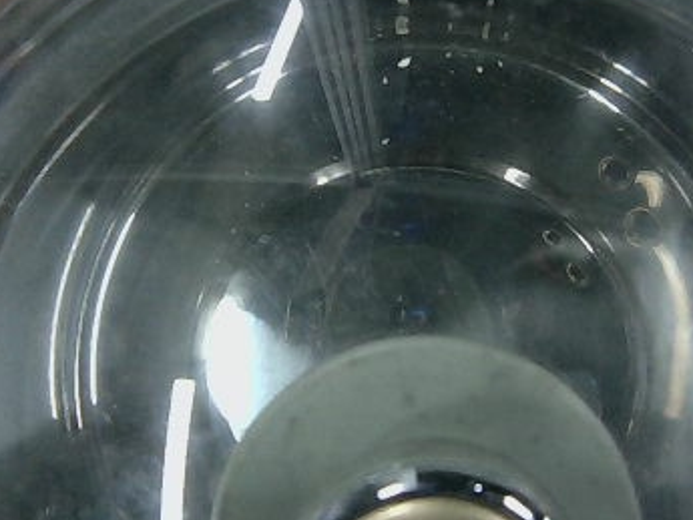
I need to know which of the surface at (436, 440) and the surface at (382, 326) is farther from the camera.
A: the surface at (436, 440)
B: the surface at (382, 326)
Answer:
B
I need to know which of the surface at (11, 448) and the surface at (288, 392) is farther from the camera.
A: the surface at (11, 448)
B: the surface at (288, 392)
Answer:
A
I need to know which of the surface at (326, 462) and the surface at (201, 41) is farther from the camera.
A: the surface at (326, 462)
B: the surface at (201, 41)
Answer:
B
